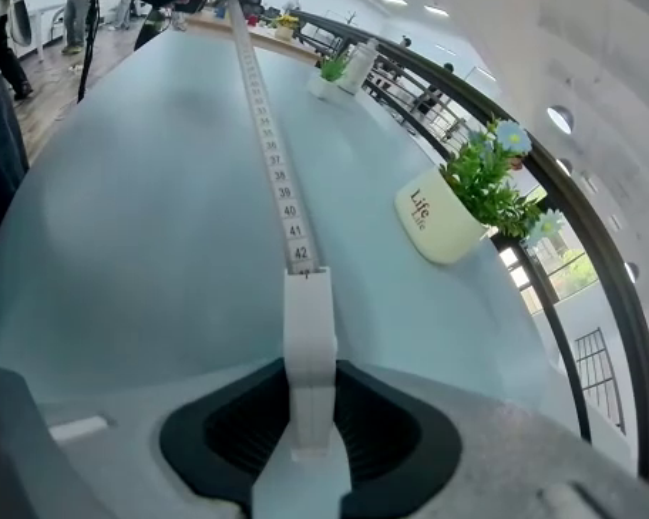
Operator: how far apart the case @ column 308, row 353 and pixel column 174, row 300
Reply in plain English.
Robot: Between the case @ column 308, row 353 and pixel column 174, row 300, the distance is 8.4 centimeters.
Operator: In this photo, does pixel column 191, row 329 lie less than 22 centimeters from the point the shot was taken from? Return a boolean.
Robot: True
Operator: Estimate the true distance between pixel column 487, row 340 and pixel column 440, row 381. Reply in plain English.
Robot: The distance of pixel column 487, row 340 from pixel column 440, row 381 is about 13.4 centimeters.
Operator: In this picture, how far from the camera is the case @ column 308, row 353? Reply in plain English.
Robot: In camera coordinates, the case @ column 308, row 353 has a depth of 9.5 centimeters.
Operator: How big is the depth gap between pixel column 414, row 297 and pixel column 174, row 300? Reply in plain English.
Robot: Compared with pixel column 174, row 300, pixel column 414, row 297 is farther from the lens by 10.4 centimeters.
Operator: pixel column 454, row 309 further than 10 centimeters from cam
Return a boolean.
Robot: True
